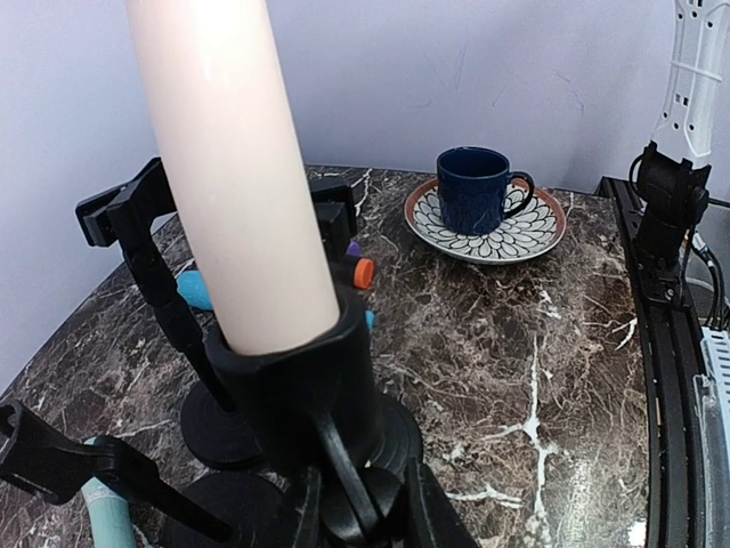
- In this frame, does nudging the dark blue cup right put more distance between it and the gripper? Answer yes or no.
= yes
- What camera-frame translation would place the patterned saucer at pixel (526, 236) exactly where the dark blue cup at pixel (464, 204) is (left/right, up/down, forward/back)? Answer in meters.
= left 0.087 / up 0.034 / back 0.017
